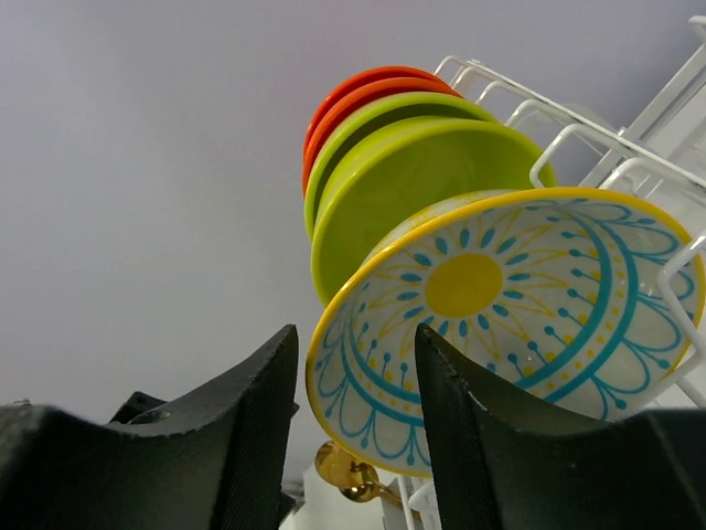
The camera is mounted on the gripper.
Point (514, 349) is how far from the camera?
18.1 centimetres
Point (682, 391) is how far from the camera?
32.6 centimetres
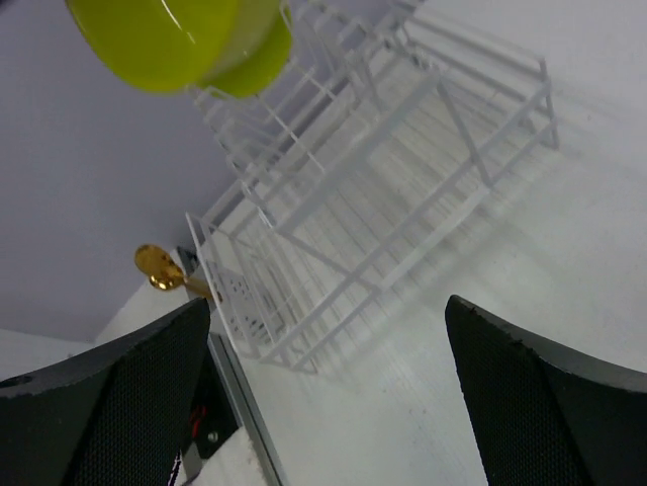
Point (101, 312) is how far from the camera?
78.9 centimetres
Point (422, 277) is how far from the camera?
47.6 centimetres
